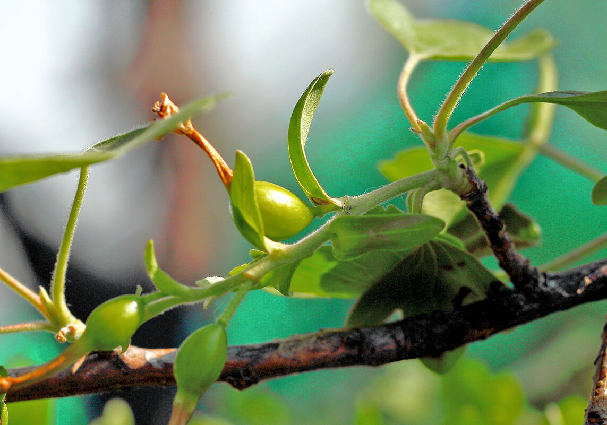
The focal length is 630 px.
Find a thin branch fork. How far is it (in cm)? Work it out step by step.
Position in the image: (499, 236)
Endpoints: (461, 165), (530, 287)
Size in the image = √((530 − 461)² + (287 − 165)²) = 140 px
Actual size ≈ 1.6 cm
Distance from the camera = focal length × actual size ÷ size in the image = 630 × 1.6 ÷ 140 = 7.2 cm
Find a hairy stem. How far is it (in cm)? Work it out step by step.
Position in the image: (66, 252)
Endpoints: (60, 320), (82, 167)
Size in the image = √((82 − 60)² + (320 − 167)²) = 155 px
Actual size ≈ 1.6 cm
Distance from the camera = focal length × actual size ÷ size in the image = 630 × 1.6 ÷ 155 = 6.5 cm
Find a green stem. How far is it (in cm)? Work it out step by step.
Position in the image: (289, 249)
Endpoints: (144, 319), (440, 171)
Size in the image = √((440 − 144)² + (319 − 171)²) = 331 px
Actual size ≈ 3.0 cm
Distance from the camera = focal length × actual size ÷ size in the image = 630 × 3.0 ÷ 331 = 5.7 cm
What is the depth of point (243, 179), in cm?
5.2
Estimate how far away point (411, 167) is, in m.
0.104
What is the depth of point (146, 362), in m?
0.072
